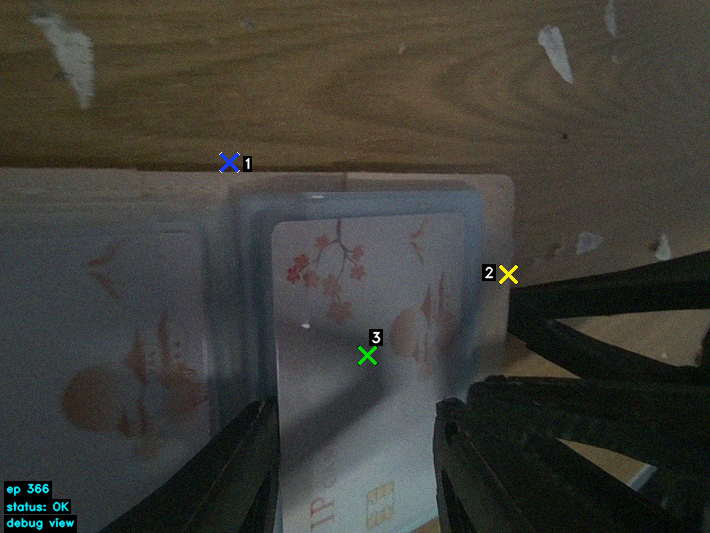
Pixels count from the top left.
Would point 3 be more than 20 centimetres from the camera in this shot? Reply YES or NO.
NO
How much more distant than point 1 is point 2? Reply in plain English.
I'd say 4.4 centimetres.
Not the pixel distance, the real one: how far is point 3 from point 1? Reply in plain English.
5.4 centimetres
